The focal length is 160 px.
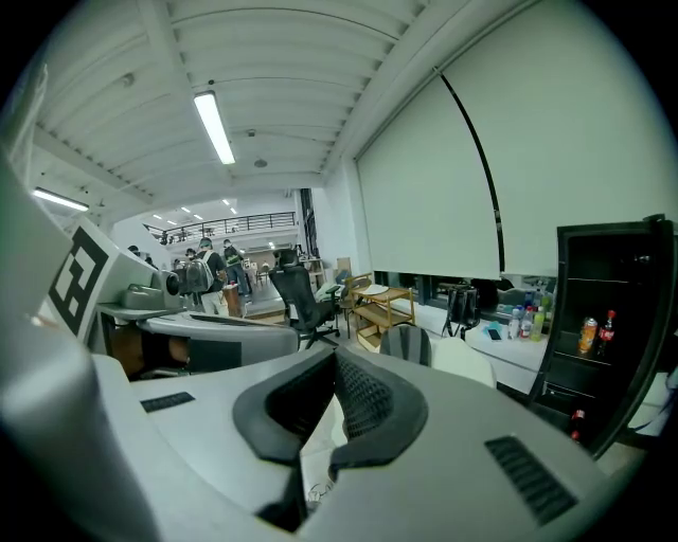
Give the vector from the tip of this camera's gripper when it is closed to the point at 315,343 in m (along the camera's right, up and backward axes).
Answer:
(-0.249, -0.836, -1.636)

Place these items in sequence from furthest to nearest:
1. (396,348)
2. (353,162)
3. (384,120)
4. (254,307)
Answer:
(254,307), (353,162), (384,120), (396,348)

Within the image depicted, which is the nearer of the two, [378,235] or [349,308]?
[349,308]

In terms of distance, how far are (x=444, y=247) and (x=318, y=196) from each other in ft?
10.55

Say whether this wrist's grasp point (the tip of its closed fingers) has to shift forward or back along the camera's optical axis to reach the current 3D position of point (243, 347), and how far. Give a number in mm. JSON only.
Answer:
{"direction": "back", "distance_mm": 18}

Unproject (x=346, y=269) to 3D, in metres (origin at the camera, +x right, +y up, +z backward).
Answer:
(0.161, -0.045, -2.686)

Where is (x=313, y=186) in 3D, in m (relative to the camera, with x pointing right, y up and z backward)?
(-0.502, 1.655, -3.104)

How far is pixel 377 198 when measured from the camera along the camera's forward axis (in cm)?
195.8

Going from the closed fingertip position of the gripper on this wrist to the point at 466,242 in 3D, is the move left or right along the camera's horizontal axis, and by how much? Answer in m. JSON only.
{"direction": "right", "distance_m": 0.978}

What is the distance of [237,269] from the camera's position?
3.36m

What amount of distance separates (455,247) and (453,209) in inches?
11.87

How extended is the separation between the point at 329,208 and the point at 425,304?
2.43 m

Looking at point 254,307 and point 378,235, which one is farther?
point 254,307

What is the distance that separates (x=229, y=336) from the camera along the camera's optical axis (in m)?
0.09

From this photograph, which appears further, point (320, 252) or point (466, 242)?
point (320, 252)

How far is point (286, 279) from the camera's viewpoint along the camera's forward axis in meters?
1.43

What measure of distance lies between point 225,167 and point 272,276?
7.188 ft

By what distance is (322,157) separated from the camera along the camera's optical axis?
253.9 centimetres

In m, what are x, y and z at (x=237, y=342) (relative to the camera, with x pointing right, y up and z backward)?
(-0.063, -0.048, -0.087)

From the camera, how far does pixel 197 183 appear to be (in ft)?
7.39

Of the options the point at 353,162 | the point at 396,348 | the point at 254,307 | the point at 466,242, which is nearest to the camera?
the point at 396,348

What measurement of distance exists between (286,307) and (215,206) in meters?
4.65

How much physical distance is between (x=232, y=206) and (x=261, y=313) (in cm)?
361.9

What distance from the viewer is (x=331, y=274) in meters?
3.31

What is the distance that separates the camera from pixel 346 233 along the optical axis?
252.4cm

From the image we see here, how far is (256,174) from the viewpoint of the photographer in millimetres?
2651

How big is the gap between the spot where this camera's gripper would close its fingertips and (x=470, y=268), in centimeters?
135.2
